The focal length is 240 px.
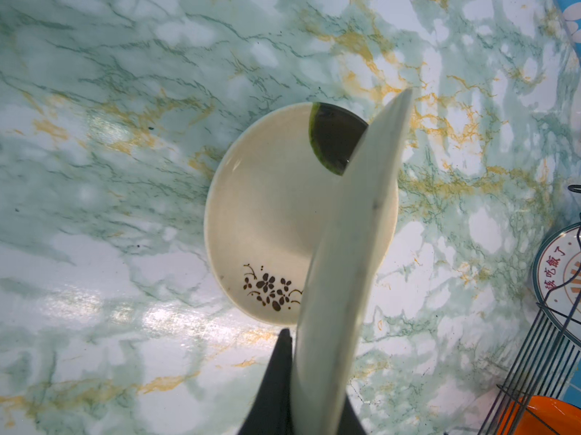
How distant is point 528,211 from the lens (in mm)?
328

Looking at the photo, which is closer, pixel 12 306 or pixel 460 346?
pixel 12 306

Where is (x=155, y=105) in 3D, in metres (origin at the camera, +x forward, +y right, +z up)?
(0.137, -0.076, 0.060)

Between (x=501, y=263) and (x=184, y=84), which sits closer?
(x=184, y=84)

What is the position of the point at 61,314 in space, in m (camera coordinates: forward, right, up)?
(0.144, -0.129, -0.051)

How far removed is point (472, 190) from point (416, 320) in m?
0.151

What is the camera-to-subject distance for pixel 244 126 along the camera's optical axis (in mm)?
158

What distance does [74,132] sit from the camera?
126mm

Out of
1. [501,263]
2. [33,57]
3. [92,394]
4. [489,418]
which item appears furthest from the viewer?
[489,418]

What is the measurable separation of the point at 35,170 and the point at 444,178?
1.018 ft

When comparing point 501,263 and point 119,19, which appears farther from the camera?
point 501,263

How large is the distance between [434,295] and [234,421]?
0.235 m

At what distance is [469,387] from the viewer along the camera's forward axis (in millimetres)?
364

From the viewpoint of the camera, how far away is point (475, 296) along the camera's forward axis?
31.8 cm

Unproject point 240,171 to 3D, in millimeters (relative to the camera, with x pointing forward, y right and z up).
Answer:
(157, -32, 28)

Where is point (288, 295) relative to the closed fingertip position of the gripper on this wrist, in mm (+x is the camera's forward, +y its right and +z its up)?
(96, -4, -11)

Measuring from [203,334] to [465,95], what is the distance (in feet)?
1.008

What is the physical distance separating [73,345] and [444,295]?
1.115ft

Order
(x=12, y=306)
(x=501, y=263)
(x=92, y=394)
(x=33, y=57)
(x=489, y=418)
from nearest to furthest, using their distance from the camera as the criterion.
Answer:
(x=33, y=57) < (x=12, y=306) < (x=92, y=394) < (x=501, y=263) < (x=489, y=418)

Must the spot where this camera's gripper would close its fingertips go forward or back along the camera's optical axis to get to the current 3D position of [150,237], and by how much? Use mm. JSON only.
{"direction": "forward", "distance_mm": 54}

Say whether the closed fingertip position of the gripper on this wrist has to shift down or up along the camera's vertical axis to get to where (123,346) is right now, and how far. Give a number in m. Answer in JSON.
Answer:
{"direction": "down", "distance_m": 0.030}

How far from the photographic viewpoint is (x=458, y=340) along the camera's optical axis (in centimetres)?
32.3

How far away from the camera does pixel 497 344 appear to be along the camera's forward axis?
1.220 ft

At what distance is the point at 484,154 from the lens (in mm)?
263

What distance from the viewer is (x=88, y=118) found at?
0.417 ft

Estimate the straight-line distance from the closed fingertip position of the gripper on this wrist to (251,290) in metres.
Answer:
0.085

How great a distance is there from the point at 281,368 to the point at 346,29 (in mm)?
199
